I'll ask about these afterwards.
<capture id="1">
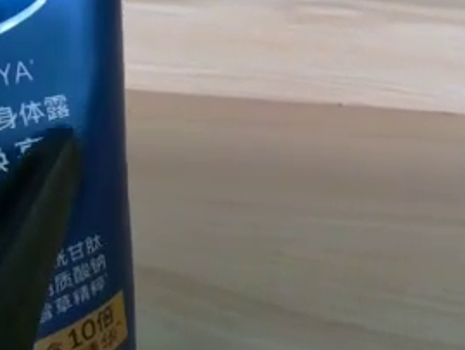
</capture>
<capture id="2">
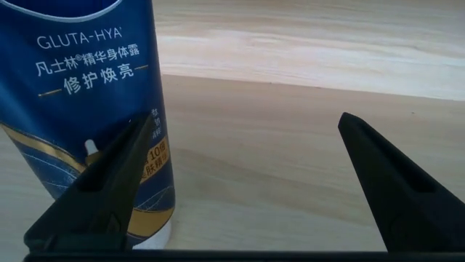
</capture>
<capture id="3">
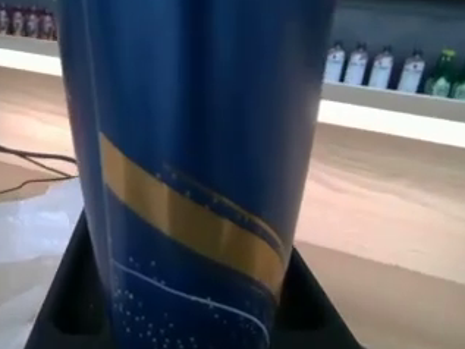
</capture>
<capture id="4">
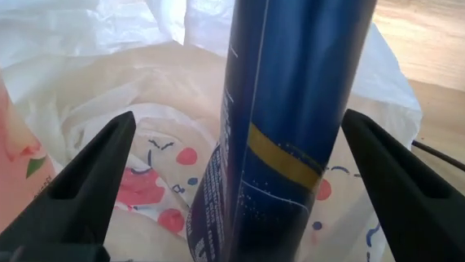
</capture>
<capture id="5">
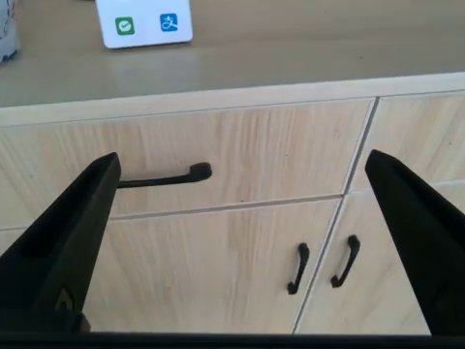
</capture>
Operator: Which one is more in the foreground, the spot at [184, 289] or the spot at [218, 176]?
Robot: the spot at [218, 176]
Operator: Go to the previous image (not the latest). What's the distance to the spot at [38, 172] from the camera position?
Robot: 5 in
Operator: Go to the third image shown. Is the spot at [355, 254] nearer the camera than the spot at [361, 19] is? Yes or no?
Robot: yes
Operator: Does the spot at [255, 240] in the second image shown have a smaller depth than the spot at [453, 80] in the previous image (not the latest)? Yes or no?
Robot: yes
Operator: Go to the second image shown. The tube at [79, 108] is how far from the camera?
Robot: 4 in
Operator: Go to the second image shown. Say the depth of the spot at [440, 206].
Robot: 3 in
